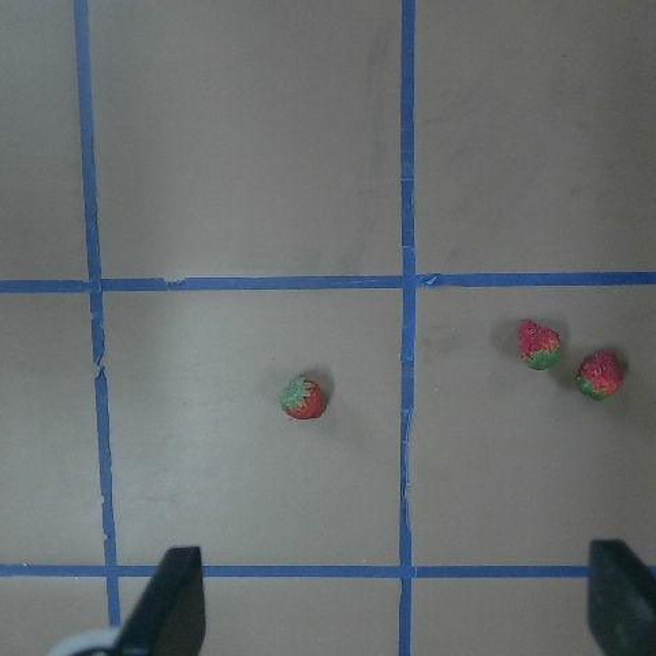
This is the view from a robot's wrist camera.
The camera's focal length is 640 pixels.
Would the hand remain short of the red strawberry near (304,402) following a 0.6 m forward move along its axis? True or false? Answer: False
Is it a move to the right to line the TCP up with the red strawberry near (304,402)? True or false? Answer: False
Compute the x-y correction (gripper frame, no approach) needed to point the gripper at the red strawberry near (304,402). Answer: 0.045 m left / 0.028 m down
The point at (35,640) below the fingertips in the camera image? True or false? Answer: True
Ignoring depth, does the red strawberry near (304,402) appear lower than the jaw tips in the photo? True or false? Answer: False
